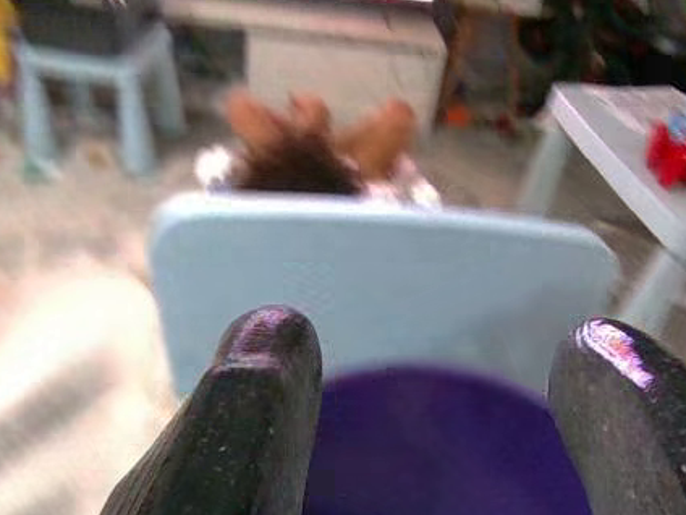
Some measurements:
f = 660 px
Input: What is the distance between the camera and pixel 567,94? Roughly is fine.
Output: Approx. 1229 millimetres.
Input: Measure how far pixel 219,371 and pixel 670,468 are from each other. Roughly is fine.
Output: Approx. 49 millimetres.
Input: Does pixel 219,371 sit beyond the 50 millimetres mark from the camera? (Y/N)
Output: Y.
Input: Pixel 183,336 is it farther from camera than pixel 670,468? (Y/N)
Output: Y.
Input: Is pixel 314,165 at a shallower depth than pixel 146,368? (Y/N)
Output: Y.
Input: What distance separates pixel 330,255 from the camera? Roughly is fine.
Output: Approx. 501 millimetres.
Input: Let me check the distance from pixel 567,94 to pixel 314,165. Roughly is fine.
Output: Approx. 579 millimetres.
